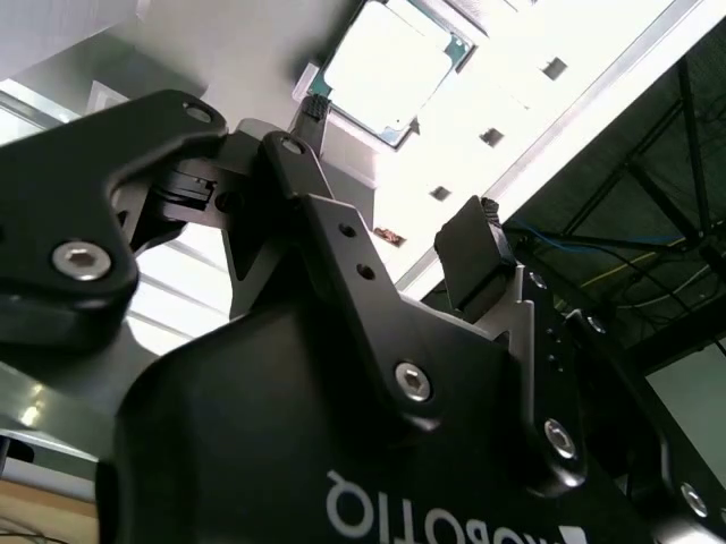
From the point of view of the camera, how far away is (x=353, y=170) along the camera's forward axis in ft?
0.769

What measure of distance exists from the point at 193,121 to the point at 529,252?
1.289m

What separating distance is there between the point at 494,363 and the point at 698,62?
123.0 centimetres

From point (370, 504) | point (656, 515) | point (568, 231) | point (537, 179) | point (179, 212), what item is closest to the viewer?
point (370, 504)

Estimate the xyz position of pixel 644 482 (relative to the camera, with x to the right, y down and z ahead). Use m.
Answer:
(0.058, 0.043, 0.090)

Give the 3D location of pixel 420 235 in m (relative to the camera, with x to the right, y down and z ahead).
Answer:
(0.035, -0.021, 0.266)

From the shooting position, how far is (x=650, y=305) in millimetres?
1414

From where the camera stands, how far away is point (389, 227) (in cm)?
26.3

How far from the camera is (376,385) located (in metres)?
0.067

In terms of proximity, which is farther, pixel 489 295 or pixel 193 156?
pixel 489 295

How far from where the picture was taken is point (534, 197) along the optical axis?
1.195 m

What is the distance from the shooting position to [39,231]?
0.061 m

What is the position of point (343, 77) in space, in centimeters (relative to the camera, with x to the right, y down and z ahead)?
(-0.7, -8.1, 18.9)

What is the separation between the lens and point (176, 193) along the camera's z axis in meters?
0.107

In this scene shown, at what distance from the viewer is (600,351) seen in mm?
109

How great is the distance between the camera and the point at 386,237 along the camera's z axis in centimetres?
26.8

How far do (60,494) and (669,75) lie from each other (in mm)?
1543

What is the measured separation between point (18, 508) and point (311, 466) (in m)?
1.111

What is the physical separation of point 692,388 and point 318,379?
4.181ft

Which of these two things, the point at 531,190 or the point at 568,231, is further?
the point at 568,231

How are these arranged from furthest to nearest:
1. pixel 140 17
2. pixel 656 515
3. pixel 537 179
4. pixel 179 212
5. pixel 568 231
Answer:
1. pixel 568 231
2. pixel 537 179
3. pixel 140 17
4. pixel 179 212
5. pixel 656 515

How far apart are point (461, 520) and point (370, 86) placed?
0.171 meters

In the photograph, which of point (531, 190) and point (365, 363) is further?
point (531, 190)
